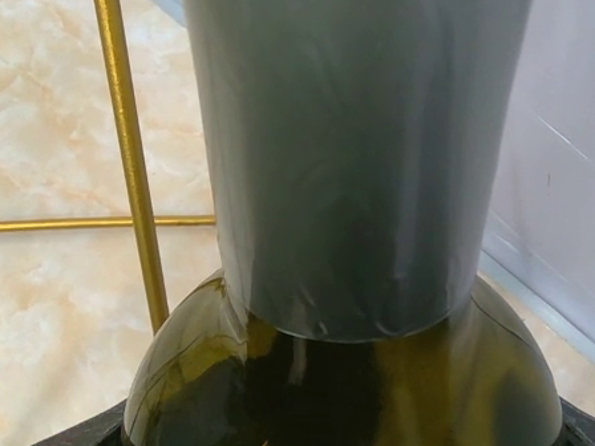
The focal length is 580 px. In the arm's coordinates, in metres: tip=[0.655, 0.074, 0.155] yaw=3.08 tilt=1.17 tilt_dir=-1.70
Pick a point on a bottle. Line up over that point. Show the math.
Bottle: at (341, 436)
Where the gripper would land: (349, 379)
Error right in the picture: about -0.010 m
Error up in the picture: about -0.019 m
Picture right, in the arm's axes = (cos(yaw), sin(yaw)) = (cos(3.08), sin(3.08)) = (-0.998, 0.062)
Picture up, in the arm's axes = (-sin(yaw), cos(yaw)) = (-0.062, -0.998)
Move = error right * picture right + error up * picture up = -0.010 * (-0.998, 0.062) + (-0.019) * (-0.062, -0.998) = (0.011, 0.018) m
New position = tip + move = (0.655, 0.074) + (0.011, 0.018) = (0.666, 0.092) m
Length of the move = sqrt(0.011^2 + 0.018^2) = 0.021 m
Lined up to begin with (within 0.02 m)? 0.021 >= 0.02, so no
